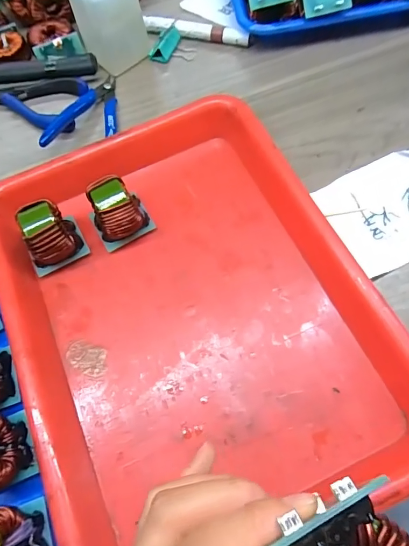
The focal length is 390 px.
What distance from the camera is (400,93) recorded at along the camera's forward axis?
0.396 m

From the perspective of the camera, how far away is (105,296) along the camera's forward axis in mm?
324

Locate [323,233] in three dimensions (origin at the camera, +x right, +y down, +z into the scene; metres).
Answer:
(0.089, -0.029, 0.292)

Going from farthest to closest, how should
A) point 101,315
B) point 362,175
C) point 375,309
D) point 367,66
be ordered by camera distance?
point 367,66
point 362,175
point 101,315
point 375,309

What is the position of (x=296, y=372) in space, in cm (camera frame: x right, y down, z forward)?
(6.7, 7.3, 28.5)

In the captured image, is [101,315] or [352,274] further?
[101,315]

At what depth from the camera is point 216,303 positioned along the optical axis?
313mm

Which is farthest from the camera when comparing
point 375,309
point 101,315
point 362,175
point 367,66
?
point 367,66

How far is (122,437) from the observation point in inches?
10.94

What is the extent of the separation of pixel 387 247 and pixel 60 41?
399mm

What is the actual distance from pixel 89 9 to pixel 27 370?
337 millimetres

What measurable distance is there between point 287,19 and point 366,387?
0.379m

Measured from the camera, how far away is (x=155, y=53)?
428 mm

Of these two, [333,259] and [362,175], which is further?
[362,175]

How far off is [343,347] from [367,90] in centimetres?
27.6

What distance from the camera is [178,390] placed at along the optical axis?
0.288 metres

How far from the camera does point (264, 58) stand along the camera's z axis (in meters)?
0.428

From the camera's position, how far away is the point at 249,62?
0.428m

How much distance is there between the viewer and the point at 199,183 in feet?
1.183

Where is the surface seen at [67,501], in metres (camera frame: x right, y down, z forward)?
(-0.084, 0.139, 0.236)

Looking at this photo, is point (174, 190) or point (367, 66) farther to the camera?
point (367, 66)

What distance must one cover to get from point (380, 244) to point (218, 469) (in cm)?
21.8

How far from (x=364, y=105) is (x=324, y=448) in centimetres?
32.4
